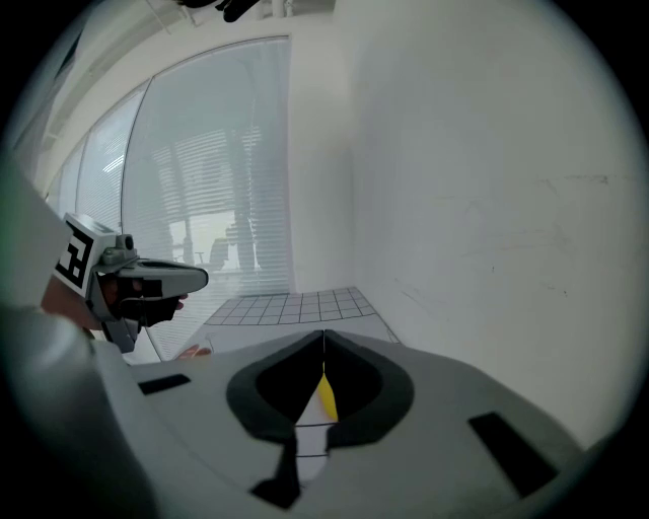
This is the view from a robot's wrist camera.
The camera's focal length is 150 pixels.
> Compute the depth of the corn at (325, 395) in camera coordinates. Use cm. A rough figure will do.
22cm
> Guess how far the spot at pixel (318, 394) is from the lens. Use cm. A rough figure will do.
22cm
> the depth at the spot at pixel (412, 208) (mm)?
282mm
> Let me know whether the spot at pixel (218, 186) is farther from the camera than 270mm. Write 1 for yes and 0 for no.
1
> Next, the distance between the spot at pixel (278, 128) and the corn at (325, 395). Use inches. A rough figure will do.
36in
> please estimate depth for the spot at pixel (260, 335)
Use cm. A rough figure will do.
40cm
